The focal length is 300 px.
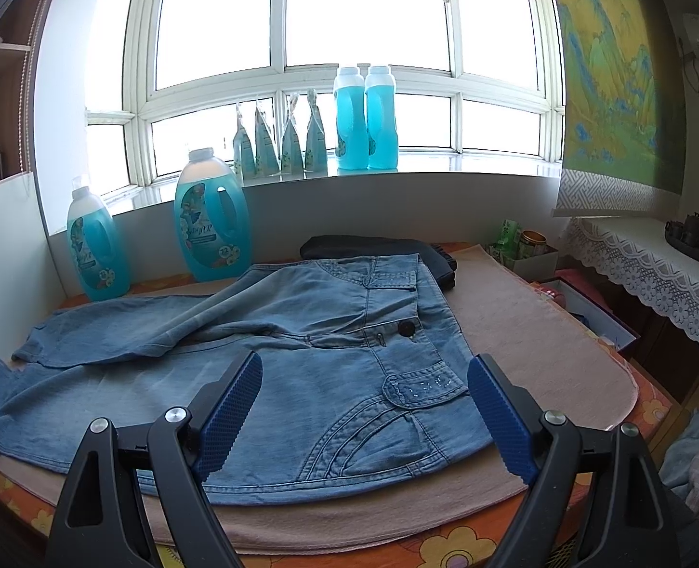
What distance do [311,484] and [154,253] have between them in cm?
60.3

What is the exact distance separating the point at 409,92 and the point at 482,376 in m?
1.367

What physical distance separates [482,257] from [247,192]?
0.547 meters

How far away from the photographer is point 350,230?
0.627m

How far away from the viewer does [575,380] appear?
0.296m

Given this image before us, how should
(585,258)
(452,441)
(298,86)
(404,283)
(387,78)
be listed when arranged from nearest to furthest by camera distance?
(452,441) < (404,283) < (387,78) < (585,258) < (298,86)

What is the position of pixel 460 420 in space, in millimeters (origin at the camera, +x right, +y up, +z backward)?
(111, -139, -262)

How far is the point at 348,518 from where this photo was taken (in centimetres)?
18.5

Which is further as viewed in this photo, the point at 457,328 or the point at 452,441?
the point at 457,328

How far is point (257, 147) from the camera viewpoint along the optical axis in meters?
0.644

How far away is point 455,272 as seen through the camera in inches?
23.05

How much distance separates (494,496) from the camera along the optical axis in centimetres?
18.9

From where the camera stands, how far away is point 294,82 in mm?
975

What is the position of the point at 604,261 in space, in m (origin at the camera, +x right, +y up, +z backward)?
(0.762, 0.063, -0.643)

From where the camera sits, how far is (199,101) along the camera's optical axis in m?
0.916

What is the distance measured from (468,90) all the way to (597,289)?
1084 millimetres

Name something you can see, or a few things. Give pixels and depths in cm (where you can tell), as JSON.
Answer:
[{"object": "windowsill", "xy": [409, 169], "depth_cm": 61.9}, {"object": "dark folded garment", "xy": [385, 247], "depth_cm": 59.4}, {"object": "lace-covered shelf", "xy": [650, 269]}]

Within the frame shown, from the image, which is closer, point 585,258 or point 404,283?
point 404,283
